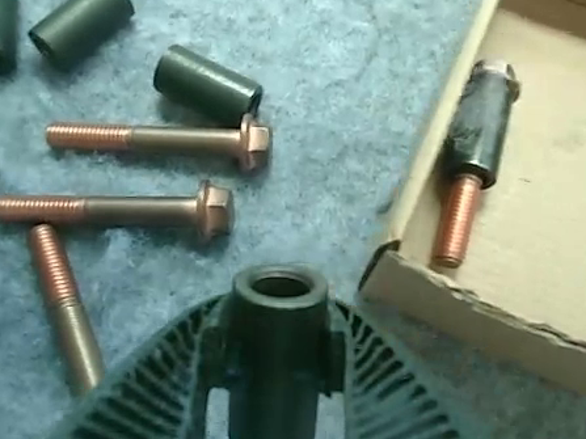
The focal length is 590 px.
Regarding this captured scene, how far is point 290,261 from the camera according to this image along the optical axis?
0.626 ft

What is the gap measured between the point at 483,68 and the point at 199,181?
0.338 ft

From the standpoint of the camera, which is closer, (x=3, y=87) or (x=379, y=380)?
(x=379, y=380)

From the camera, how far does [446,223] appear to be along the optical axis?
187 millimetres

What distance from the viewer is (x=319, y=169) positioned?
203mm

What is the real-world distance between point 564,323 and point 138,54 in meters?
0.173

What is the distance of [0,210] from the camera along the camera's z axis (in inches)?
7.33

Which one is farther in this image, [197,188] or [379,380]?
[197,188]

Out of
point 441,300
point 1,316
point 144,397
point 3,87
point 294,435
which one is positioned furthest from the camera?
point 3,87

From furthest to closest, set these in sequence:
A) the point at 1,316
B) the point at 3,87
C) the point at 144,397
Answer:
the point at 3,87, the point at 1,316, the point at 144,397

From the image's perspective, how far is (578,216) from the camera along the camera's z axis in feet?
0.654

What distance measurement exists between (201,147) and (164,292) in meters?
0.048

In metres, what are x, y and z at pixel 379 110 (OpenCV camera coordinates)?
(0.032, -0.040, 0.213)

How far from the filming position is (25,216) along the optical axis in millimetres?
187

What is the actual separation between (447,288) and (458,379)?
0.175ft

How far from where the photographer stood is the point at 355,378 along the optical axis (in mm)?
99

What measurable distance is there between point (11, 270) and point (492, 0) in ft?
0.542

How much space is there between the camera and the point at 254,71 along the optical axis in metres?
0.216

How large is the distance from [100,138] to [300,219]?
71mm

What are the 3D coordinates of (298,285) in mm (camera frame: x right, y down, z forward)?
(1, 13, 117)

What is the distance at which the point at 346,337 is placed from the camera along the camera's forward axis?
0.109m

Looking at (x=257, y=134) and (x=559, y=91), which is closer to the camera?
(x=257, y=134)

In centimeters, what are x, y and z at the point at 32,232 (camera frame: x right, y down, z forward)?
(-8.0, 0.4, 18.5)
